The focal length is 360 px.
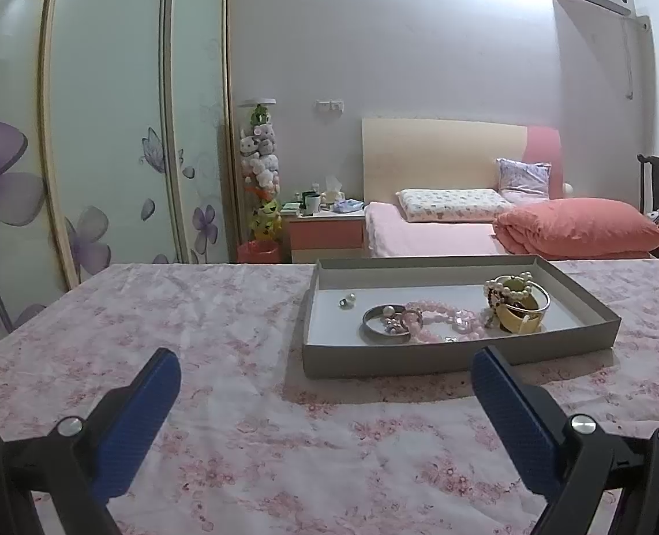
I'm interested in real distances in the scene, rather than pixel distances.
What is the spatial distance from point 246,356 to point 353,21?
7.767 ft

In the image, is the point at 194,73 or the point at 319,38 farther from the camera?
the point at 319,38

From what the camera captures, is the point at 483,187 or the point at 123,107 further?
the point at 483,187

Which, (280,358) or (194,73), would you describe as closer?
(280,358)

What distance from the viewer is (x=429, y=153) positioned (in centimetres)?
215.7

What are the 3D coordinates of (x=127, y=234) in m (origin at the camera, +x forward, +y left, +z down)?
(1.182, 0.761, -0.120)

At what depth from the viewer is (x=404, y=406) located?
25.7 centimetres

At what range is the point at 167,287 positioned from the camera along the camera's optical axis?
18.89 inches

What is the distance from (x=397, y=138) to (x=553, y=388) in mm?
2129

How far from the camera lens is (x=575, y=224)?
112.1 centimetres

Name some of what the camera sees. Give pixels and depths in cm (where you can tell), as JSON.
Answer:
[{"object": "nightstand", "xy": [325, 229], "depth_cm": 207.4}, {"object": "silver bangle", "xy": [377, 326]}, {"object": "small pearl ring", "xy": [346, 301]}, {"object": "floral cloth", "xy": [270, 483], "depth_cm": 19.2}, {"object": "pink bead bracelet", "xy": [435, 317]}, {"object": "coral quilt", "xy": [576, 226], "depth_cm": 111.3}]

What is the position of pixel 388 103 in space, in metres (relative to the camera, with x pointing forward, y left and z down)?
(2.128, -0.386, -1.073)

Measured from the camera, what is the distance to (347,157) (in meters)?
2.26

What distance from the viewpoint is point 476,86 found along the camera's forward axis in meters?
2.04

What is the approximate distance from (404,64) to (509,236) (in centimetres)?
136.7

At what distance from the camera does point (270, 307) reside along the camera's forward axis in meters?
0.42

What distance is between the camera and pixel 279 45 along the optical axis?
2022mm

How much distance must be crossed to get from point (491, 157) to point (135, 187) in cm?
211.0
